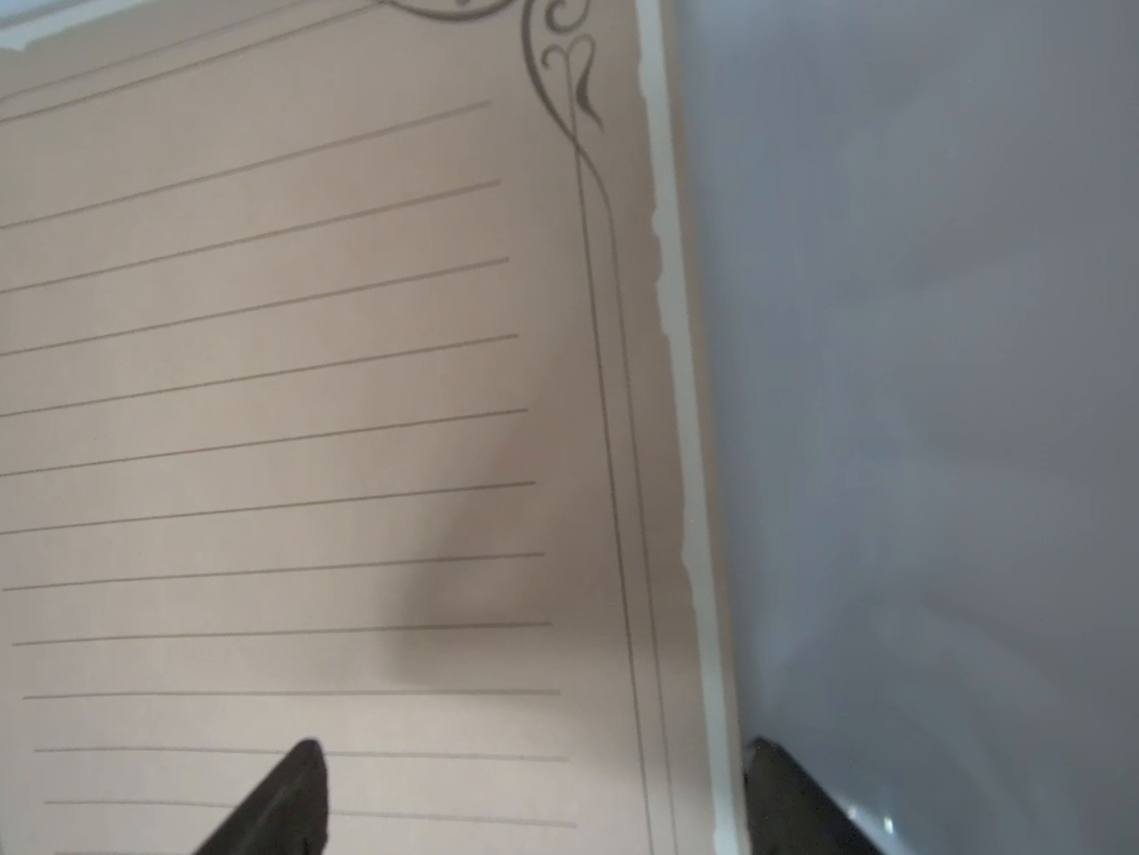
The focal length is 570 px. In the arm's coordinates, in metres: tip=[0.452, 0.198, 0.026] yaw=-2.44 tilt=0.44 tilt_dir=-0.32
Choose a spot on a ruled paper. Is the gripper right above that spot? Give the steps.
Ruled paper: pixel (266, 411)
Going straight down, the gripper lands at: (546, 739)
Gap right in the picture ≈ -0.055 m
Gap up in the picture ≈ 0.054 m
Picture right, in the arm's axes = (cos(yaw), sin(yaw)) = (cos(-2.44), sin(-2.44)) = (-0.764, -0.645)
Picture up, in the arm's axes = (-sin(yaw), cos(yaw)) = (0.645, -0.764)
Move = gap right · picture right + gap up · picture up = -0.055 · (-0.764, -0.645) + 0.054 · (0.645, -0.764) = (0.077, -0.006) m
New position = tip + move = (0.452, 0.198) + (0.077, -0.006) = (0.529, 0.192) m
Distance to move = √(0.077² + (-0.006)²) = 0.077 m
Lined up (within 0.02 m)? 0.077 ≥ 0.02, so no
